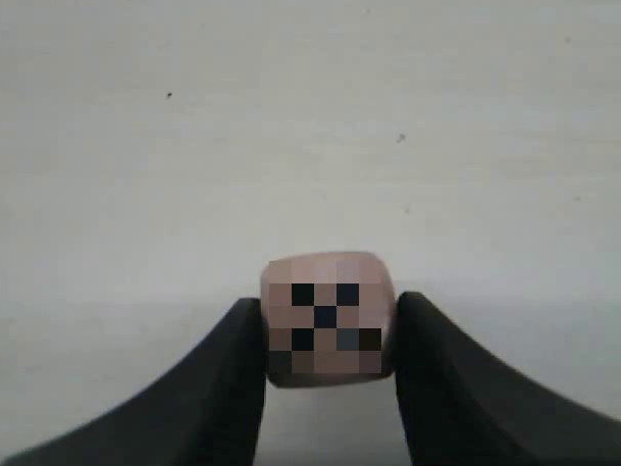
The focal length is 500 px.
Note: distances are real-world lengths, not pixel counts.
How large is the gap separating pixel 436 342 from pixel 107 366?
13.8 cm

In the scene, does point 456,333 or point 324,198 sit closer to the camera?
point 456,333

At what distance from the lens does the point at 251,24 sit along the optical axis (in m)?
0.210

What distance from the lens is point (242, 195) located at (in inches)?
7.66

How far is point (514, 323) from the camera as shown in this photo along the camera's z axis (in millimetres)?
176

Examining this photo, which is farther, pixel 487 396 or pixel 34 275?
pixel 34 275

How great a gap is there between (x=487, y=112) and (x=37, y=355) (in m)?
0.192

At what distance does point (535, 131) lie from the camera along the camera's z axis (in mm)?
190

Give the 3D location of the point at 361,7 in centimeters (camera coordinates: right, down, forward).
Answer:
(2.1, -9.4, 20.7)

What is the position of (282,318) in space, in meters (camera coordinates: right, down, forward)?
(-0.006, 0.019, 0.112)

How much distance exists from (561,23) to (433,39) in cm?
5.0

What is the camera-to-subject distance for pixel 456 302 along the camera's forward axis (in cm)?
17.9

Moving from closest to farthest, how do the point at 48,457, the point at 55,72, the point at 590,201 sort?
the point at 48,457 → the point at 590,201 → the point at 55,72

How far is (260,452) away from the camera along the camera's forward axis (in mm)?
175

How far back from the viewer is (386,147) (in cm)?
19.3

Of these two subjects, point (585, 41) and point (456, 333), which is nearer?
point (456, 333)

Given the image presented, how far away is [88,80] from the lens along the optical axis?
0.211m

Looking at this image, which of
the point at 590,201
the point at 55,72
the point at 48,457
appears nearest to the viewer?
the point at 48,457

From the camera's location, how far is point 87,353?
0.614 feet

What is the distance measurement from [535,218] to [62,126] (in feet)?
0.621

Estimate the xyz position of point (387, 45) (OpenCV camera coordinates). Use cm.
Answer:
(3.1, -7.6, 20.2)

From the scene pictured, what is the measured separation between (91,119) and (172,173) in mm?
43

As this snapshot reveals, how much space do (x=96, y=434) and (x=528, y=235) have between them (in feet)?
0.526
